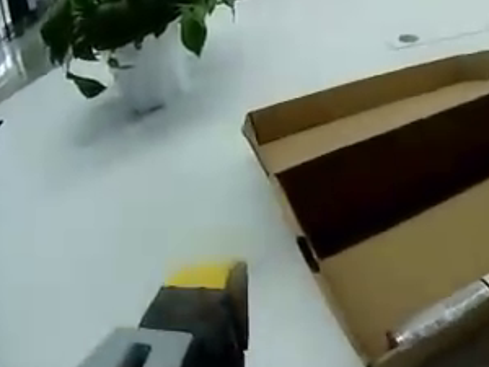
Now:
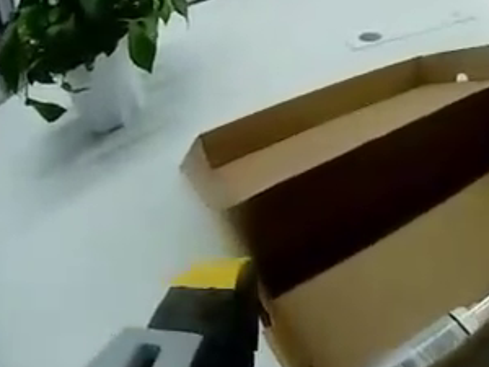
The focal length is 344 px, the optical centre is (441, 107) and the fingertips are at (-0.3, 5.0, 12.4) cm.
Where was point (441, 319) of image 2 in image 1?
[473, 283]
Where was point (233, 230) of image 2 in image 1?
[280, 195]
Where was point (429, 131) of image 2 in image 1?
[468, 117]
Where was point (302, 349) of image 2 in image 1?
[341, 307]
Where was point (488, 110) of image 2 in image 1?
out of view
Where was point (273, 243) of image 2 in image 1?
[319, 209]
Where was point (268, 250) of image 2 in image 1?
[312, 217]
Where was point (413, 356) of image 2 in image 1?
[446, 314]
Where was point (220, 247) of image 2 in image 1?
[263, 214]
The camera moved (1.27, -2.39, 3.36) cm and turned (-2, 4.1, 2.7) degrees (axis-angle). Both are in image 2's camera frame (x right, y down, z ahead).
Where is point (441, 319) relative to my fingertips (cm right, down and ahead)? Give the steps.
Same point in image 1: (473, 283)
Lens distortion: too large to triangulate
Estimated depth: about 20.1 cm
Right of the camera: about 0.0 cm
Down from the camera: about 14.3 cm
Offset = (right, down, depth) - fingertips = (0.0, 14.3, 20.1) - (-0.3, 5.0, 12.4) = (0.3, 9.3, 7.7) cm
Between the fingers? no
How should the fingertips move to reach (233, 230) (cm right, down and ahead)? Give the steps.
Same point in image 1: (280, 195)
Lens distortion: too large to triangulate
Estimated depth: about 19.6 cm
Right of the camera: about -14.4 cm
Down from the camera: about 8.5 cm
Offset = (right, down, depth) - fingertips = (-14.4, 8.5, 19.6) - (-0.3, 5.0, 12.4) = (-14.1, 3.5, 7.2) cm
Between the fingers? no
